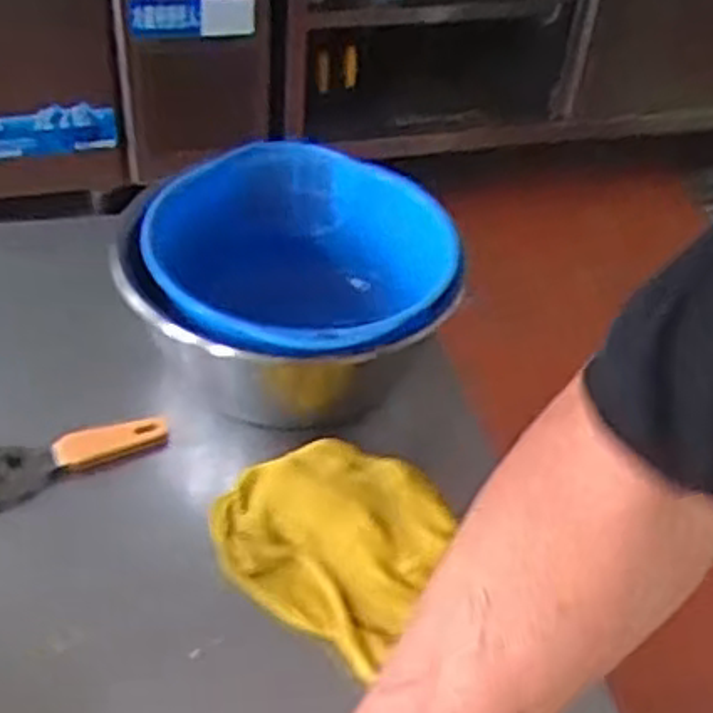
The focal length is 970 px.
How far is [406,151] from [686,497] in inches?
91.76

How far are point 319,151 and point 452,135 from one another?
5.569 feet

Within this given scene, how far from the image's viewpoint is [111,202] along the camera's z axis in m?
2.495

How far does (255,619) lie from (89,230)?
0.468 m

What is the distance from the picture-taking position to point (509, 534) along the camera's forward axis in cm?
36.1

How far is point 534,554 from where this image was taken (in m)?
0.353

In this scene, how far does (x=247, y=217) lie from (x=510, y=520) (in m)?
0.541

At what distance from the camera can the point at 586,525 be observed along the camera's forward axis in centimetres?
34.8

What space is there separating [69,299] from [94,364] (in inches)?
3.07

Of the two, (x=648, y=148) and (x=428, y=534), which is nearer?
(x=428, y=534)

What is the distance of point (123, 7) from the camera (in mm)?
2187

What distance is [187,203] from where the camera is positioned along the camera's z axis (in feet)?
2.701

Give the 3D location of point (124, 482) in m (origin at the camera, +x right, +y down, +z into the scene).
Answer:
(-0.179, 0.097, 0.750)

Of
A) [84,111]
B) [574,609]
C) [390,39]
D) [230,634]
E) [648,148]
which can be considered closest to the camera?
[574,609]

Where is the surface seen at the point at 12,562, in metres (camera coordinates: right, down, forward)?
(-0.266, 0.160, 0.749)

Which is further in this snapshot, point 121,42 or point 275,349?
point 121,42

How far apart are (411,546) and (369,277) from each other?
0.292 meters

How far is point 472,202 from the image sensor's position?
106.68 inches

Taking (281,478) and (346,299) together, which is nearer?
(281,478)

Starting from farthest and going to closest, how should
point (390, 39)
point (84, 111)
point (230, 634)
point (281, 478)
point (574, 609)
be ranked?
point (390, 39) > point (84, 111) > point (281, 478) > point (230, 634) > point (574, 609)

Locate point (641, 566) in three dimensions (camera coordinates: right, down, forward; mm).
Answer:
(105, 77, 355)

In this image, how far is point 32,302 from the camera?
0.877m

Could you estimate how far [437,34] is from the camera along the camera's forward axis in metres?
2.521
